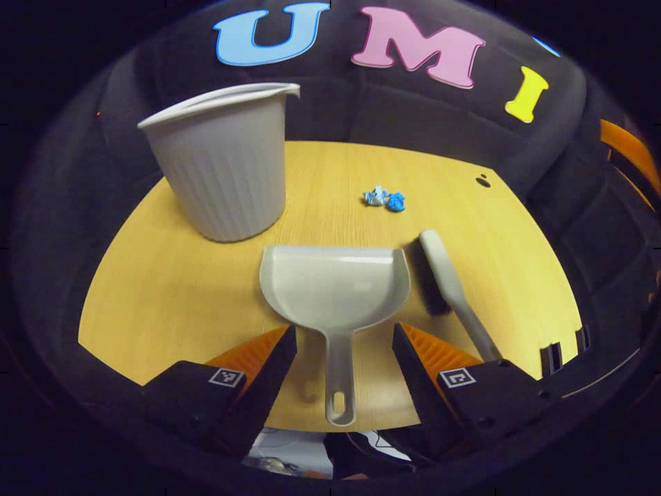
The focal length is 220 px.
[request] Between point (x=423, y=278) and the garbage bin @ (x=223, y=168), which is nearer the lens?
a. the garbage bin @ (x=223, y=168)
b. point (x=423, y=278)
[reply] a. the garbage bin @ (x=223, y=168)
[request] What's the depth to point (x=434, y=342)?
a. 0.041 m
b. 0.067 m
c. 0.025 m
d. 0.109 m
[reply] d. 0.109 m
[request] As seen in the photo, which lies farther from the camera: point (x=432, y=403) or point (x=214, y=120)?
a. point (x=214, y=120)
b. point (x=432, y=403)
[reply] a. point (x=214, y=120)
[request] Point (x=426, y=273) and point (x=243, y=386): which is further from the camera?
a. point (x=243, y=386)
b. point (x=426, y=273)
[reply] b. point (x=426, y=273)
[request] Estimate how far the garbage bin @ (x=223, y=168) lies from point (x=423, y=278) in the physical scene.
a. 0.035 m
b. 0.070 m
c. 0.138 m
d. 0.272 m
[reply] d. 0.272 m
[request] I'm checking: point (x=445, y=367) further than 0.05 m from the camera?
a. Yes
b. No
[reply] a. Yes
